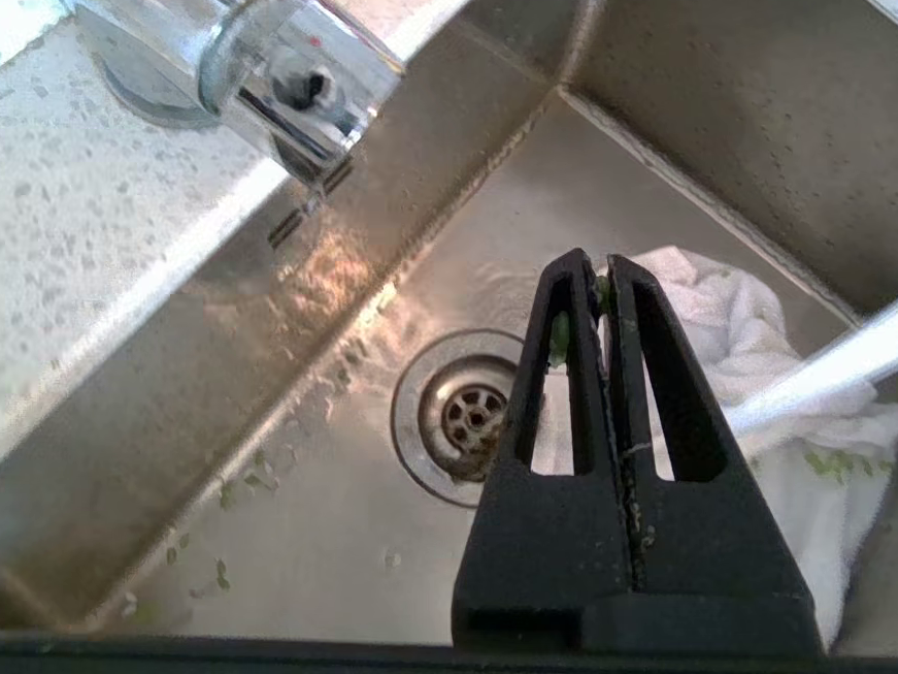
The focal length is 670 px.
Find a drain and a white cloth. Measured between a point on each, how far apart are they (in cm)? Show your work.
Drain: pixel (447, 409), depth ≈ 44.9 cm
White cloth: pixel (819, 469), depth ≈ 48.1 cm
Offset in the image plane ≈ 27.1 cm
Depth offset = 48.1 - 44.9 = 3.2 cm
Total distance = √(offset in the image plane² + depth offset²) = √(27.1² + 3.2²) = 27.3 cm
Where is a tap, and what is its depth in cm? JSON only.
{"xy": [228, 47], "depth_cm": 17.6}
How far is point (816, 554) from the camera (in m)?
0.461
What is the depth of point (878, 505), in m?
0.493
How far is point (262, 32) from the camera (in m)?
0.180
